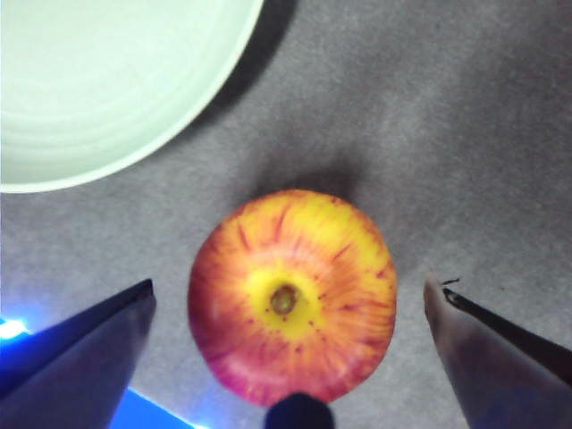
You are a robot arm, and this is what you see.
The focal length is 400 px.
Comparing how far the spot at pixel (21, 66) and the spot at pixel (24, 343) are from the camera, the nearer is the spot at pixel (24, 343).
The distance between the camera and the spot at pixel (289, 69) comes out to 17 cm.
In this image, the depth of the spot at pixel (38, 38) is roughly 17 cm.
